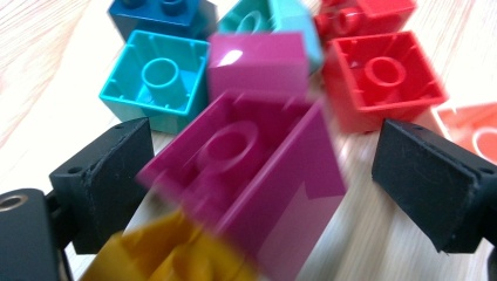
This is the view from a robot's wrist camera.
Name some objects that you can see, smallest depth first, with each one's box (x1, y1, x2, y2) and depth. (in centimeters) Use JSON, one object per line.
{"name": "magenta toy block", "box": [207, 33, 309, 101], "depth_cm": 7.3}
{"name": "red toy block", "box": [322, 32, 448, 132], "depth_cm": 9.3}
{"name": "blue toy block", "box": [108, 0, 217, 41], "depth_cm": 9.4}
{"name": "blue toy block", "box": [100, 30, 210, 135], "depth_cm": 9.6}

